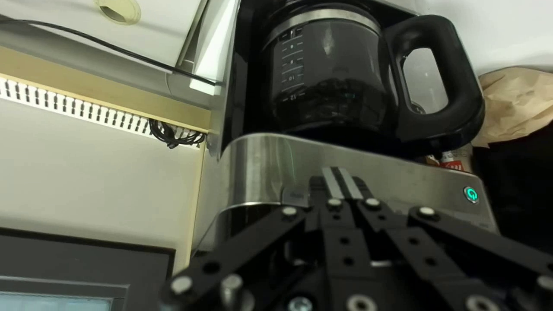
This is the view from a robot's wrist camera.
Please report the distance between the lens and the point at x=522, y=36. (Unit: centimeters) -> about 40 centimeters
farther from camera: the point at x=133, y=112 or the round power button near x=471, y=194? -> the point at x=133, y=112
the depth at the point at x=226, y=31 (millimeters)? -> about 408 millimeters
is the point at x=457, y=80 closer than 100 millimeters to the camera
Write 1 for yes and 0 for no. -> 0
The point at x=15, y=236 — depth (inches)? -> about 18 inches
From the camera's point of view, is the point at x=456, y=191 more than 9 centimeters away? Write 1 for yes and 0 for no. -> 1
